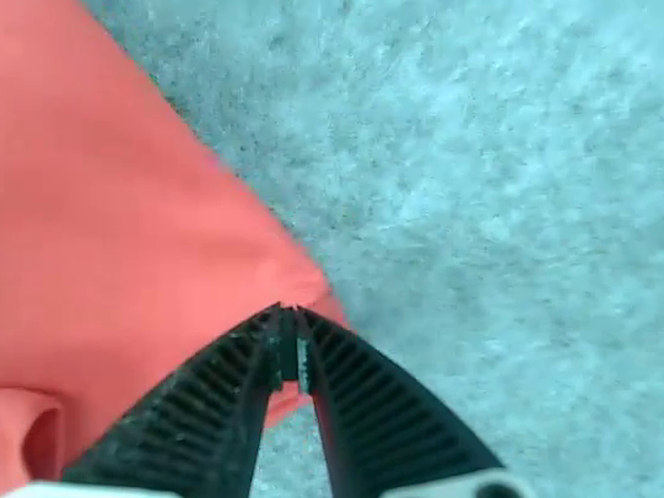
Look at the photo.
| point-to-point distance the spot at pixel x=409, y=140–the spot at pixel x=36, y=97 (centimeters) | 9 |
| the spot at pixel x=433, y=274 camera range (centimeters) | 17 |
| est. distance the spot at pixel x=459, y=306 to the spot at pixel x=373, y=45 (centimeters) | 8 |
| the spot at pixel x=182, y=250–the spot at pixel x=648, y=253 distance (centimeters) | 13 |
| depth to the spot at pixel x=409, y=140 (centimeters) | 15 |
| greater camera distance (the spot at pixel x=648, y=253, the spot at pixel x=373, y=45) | spot at pixel x=648, y=253 |
